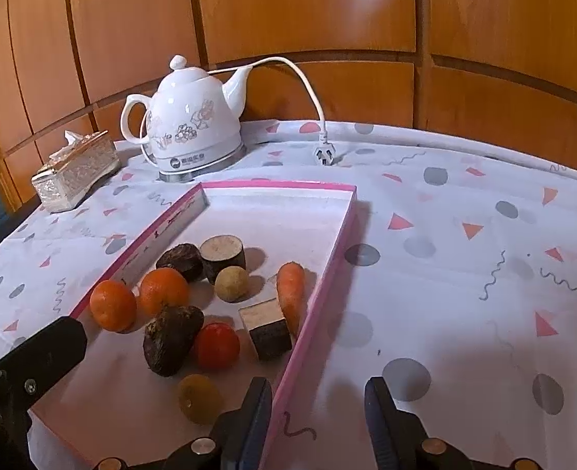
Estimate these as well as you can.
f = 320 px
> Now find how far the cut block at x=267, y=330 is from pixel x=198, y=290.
About 9.8 cm.
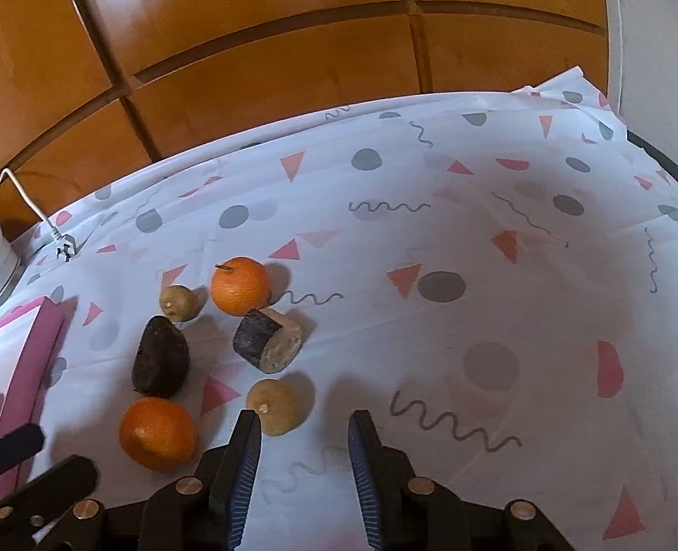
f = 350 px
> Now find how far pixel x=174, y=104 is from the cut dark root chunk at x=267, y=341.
About 39.1 cm.
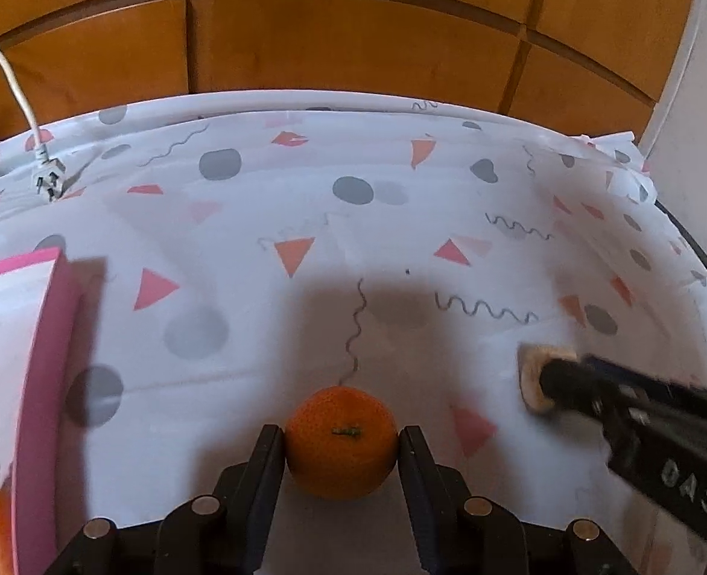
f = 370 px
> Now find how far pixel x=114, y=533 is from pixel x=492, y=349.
About 18.5 cm.
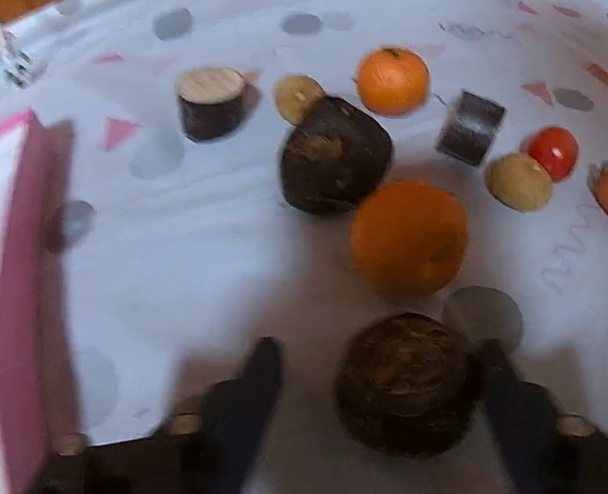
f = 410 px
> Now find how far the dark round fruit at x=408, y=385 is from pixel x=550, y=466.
About 4.5 cm.
